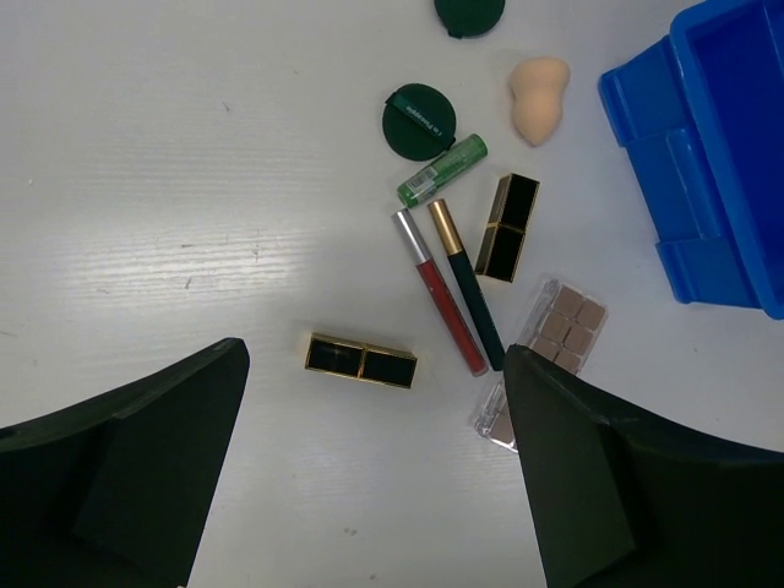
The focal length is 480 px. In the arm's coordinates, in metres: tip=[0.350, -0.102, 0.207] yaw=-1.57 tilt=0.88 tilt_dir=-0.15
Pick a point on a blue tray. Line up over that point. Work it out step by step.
Blue tray: at (695, 107)
Spot straight below the gripper: (338, 318)
Error right in the picture ≈ 0.202 m
Error up in the picture ≈ 0.128 m
Picture right, in the arm's axes = (cos(yaw), sin(yaw)) = (cos(-1.57), sin(-1.57)) = (0.001, -1.000)
Picture up, in the arm's axes = (-sin(yaw), cos(yaw)) = (1.000, 0.001)
Move = error right × picture right + error up × picture up = 0.202 × (0.001, -1.000) + 0.128 × (1.000, 0.001) = (0.128, -0.202) m
Target = tip + move = (0.350, -0.102) + (0.128, -0.202) = (0.478, -0.304) m
Length of the move = √(0.128² + (-0.202)²) = 0.239 m
Lined up before the move (within 0.02 m)? 0.239 ≥ 0.02, so no
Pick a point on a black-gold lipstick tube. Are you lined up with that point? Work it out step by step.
Black-gold lipstick tube: at (447, 232)
Spot straight below the gripper: (338, 318)
Error right in the picture ≈ 0.075 m
Error up in the picture ≈ 0.060 m
Picture right, in the arm's axes = (cos(yaw), sin(yaw)) = (cos(-1.57), sin(-1.57)) = (0.001, -1.000)
Picture up, in the arm's axes = (-sin(yaw), cos(yaw)) = (1.000, 0.001)
Move = error right × picture right + error up × picture up = 0.075 × (0.001, -1.000) + 0.060 × (1.000, 0.001) = (0.060, -0.075) m
Target = tip + move = (0.350, -0.102) + (0.060, -0.075) = (0.410, -0.177) m
Length of the move = √(0.060² + (-0.075)²) = 0.096 m
Lined up (within 0.02 m)? 0.096 ≥ 0.02, so no
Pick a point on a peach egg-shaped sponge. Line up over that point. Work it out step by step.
Peach egg-shaped sponge: at (540, 80)
Spot straight below the gripper: (338, 318)
Error right in the picture ≈ 0.131 m
Error up in the picture ≈ 0.160 m
Picture right, in the arm's axes = (cos(yaw), sin(yaw)) = (cos(-1.57), sin(-1.57)) = (0.001, -1.000)
Picture up, in the arm's axes = (-sin(yaw), cos(yaw)) = (1.000, 0.001)
Move = error right × picture right + error up × picture up = 0.131 × (0.001, -1.000) + 0.160 × (1.000, 0.001) = (0.160, -0.131) m
Target = tip + move = (0.350, -0.102) + (0.160, -0.131) = (0.510, -0.233) m
Length of the move = √(0.160² + (-0.131)²) = 0.207 m
Lined up before the move (within 0.02 m)? 0.207 ≥ 0.02, so no
